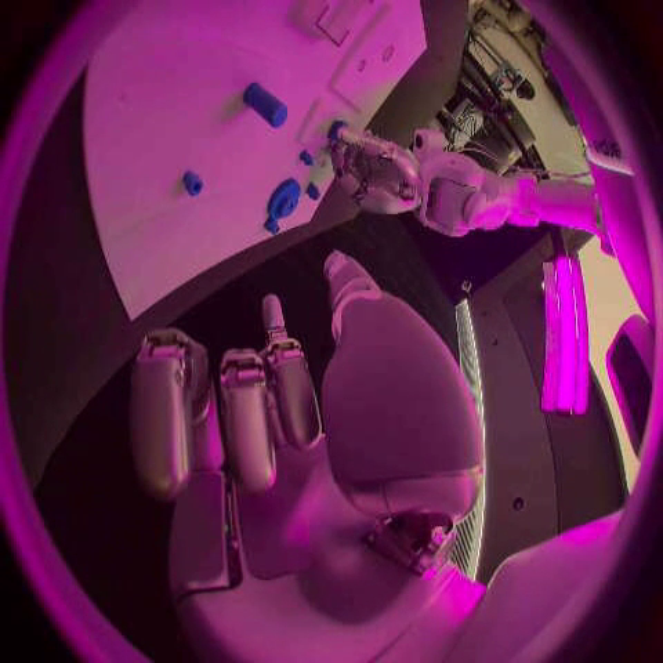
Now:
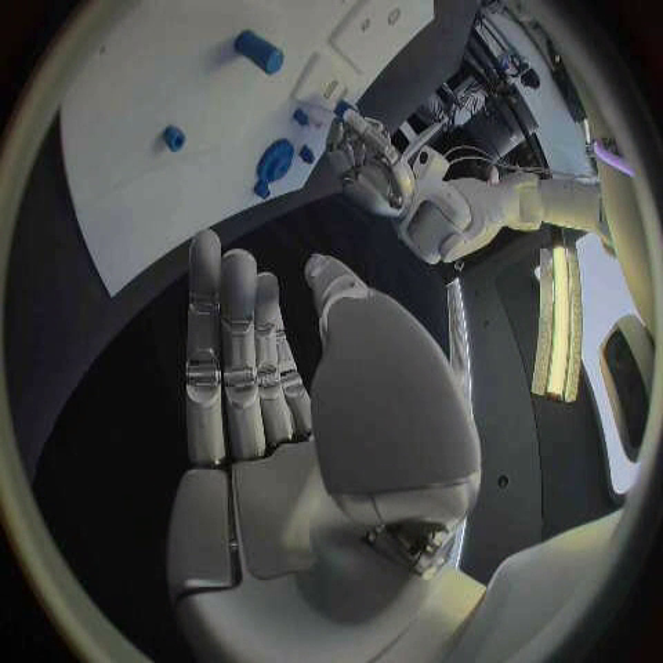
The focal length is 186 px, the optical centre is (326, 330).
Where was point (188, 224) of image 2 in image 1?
[205, 258]
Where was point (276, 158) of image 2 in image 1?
[285, 196]
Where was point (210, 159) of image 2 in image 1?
[225, 201]
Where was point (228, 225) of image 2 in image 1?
[242, 258]
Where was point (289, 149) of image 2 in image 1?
[296, 188]
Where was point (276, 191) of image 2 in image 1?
[286, 226]
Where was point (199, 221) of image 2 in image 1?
[216, 255]
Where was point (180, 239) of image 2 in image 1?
[197, 271]
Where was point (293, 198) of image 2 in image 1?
[302, 231]
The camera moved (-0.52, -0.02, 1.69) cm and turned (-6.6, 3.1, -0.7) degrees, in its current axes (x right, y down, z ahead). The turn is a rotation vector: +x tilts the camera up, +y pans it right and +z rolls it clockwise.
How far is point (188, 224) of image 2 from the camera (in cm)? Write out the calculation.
Same point in image 1: (205, 258)
Lens distortion: too large to triangulate
Depth ≈ 17.6 cm
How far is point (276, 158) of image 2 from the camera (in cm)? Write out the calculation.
Same point in image 1: (285, 196)
Lens distortion: too large to triangulate
Depth ≈ 20.6 cm
